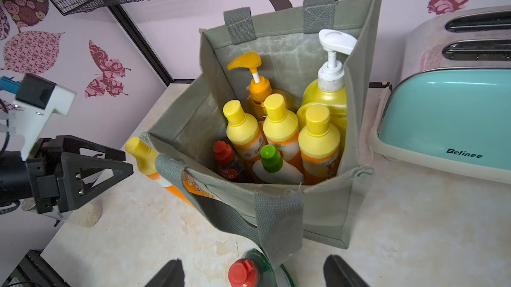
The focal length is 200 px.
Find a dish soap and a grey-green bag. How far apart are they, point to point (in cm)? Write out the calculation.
Dish soap: at (325, 91), depth ≈ 27.3 cm
Grey-green bag: at (276, 214), depth ≈ 14.5 cm
Gap in the image plane ≈ 14.8 cm
Depth gap = 27.3 − 14.5 = 12.8 cm
Distance = √(gap in the image plane² + depth gap²) = √(14.8² + 12.8²) = 19.6 cm
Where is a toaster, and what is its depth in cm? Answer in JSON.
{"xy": [461, 116], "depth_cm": 29.2}
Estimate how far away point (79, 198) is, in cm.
25.4
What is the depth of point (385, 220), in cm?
37.3
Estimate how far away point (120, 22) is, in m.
0.717
